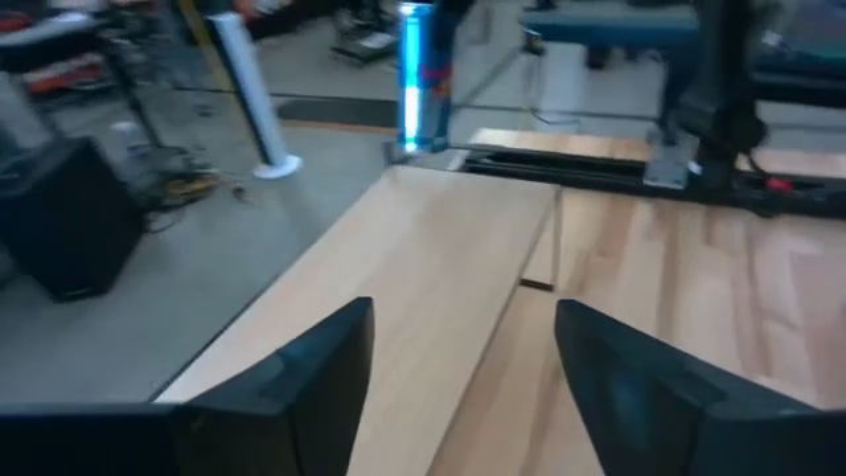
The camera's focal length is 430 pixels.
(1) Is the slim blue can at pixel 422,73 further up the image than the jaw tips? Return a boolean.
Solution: true
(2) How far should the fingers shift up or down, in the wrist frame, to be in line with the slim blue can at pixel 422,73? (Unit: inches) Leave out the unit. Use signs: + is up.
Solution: 2.6
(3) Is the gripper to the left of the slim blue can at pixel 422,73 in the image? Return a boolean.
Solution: false
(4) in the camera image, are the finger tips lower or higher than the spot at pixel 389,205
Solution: lower
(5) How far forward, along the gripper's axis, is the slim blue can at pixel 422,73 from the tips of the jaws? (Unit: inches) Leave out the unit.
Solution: 12.3
